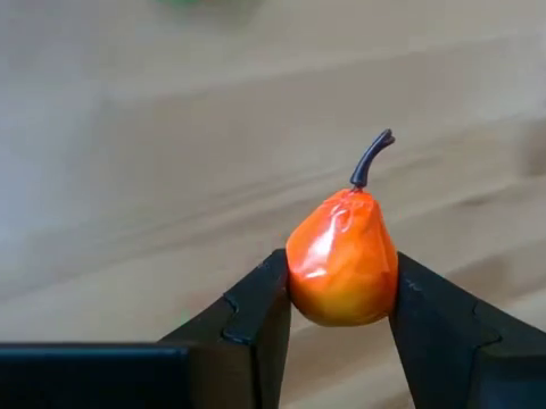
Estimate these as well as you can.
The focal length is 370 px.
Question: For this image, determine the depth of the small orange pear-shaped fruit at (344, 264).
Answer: roughly 0.08 meters

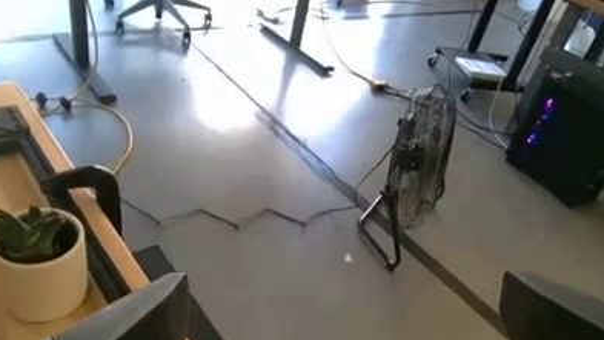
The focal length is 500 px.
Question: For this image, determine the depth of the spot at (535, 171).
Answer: roughly 2.64 meters

